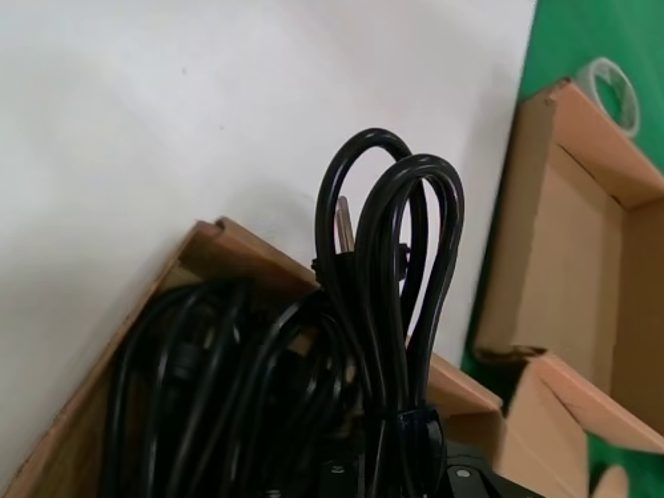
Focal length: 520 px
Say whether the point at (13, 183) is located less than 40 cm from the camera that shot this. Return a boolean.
True
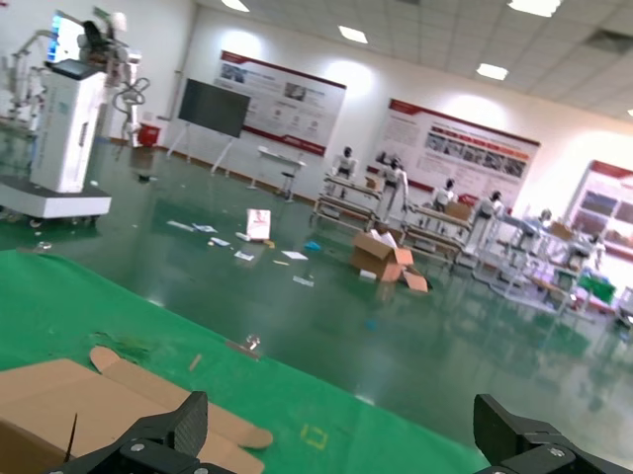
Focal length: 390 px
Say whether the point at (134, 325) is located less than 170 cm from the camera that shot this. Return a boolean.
True
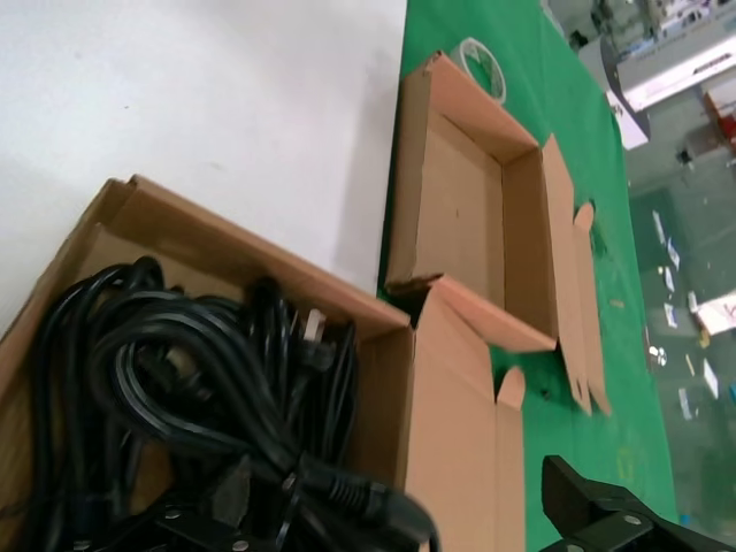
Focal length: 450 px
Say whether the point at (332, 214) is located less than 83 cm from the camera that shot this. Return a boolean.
True
